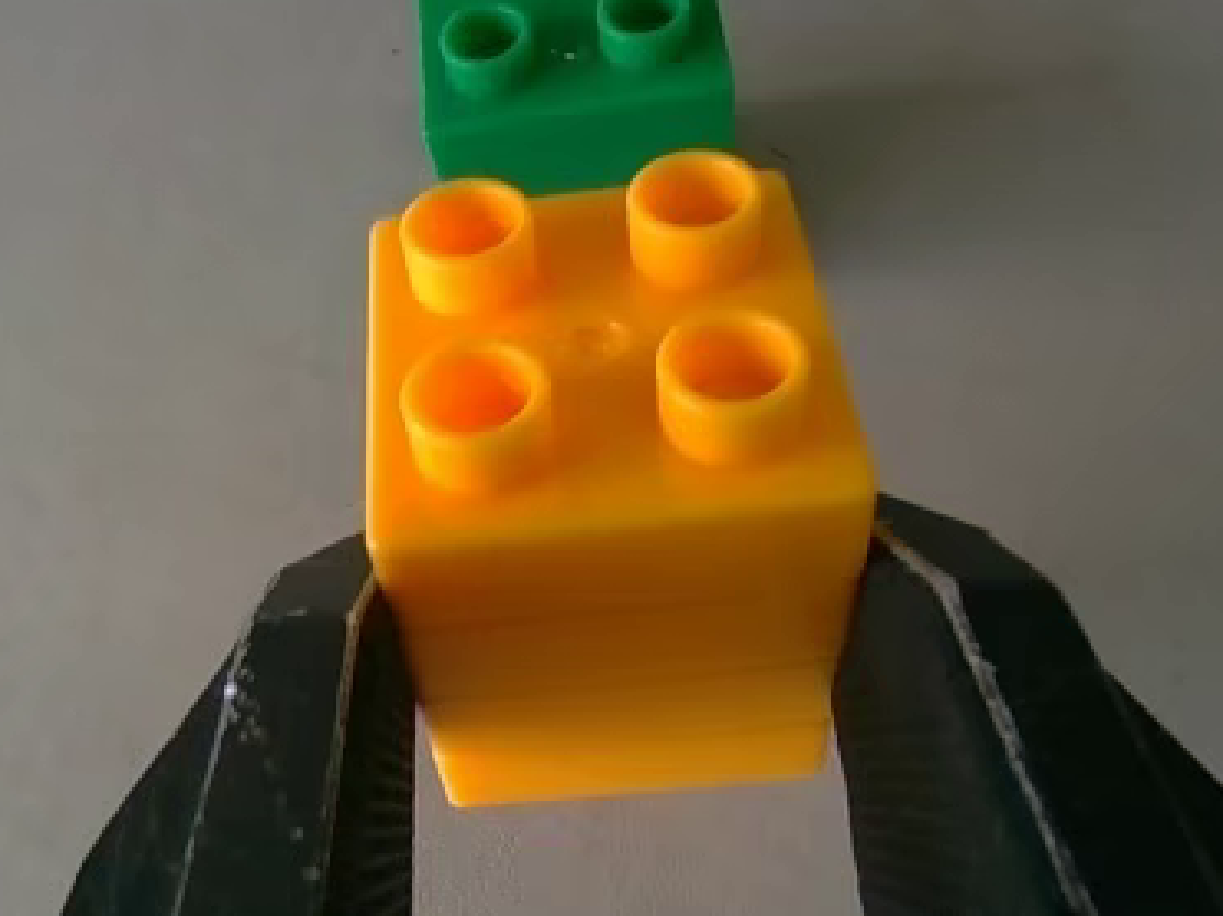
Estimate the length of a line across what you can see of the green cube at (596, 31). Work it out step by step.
Real size: about 3.0 cm
Opposite edges: (419, 65), (717, 9)
Apparent size = sqrt((717 - 419)^2 + (65 - 9)^2) = 303 px
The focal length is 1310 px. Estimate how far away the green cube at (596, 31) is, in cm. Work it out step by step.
Distance = focal length * real size / apparent size = 1310 * 3.0 / 303 = 13.0 cm
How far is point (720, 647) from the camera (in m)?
0.09
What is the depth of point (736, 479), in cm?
8.3
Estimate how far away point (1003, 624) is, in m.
0.07
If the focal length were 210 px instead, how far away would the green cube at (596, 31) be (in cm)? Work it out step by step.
Distance = focal length * real size / apparent size = 210 * 3.0 / 303 = 2.1 cm
